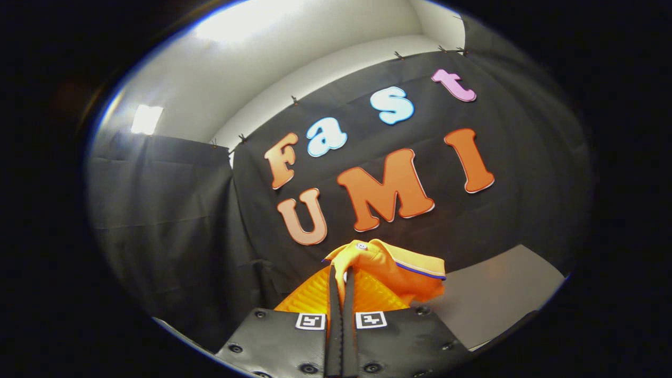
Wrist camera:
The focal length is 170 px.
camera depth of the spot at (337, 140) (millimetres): 882
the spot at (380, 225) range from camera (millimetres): 727
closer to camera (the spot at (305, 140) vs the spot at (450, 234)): spot at (450, 234)
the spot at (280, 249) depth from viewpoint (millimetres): 1018
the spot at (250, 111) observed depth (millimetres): 2198
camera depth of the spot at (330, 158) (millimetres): 886
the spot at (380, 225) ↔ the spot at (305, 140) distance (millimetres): 690
